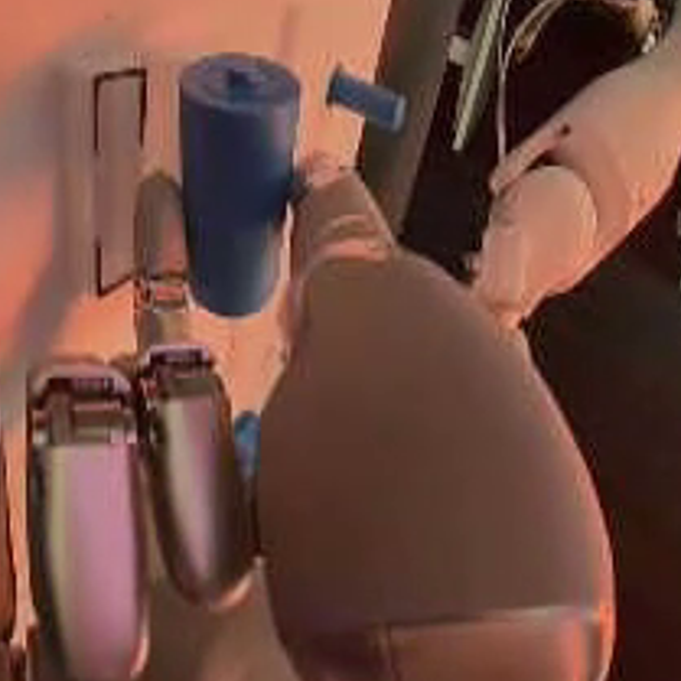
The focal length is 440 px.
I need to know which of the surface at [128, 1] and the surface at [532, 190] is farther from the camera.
surface at [532, 190]

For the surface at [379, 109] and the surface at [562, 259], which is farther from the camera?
surface at [562, 259]

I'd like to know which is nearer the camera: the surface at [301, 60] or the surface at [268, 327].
surface at [301, 60]

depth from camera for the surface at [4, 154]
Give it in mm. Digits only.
82

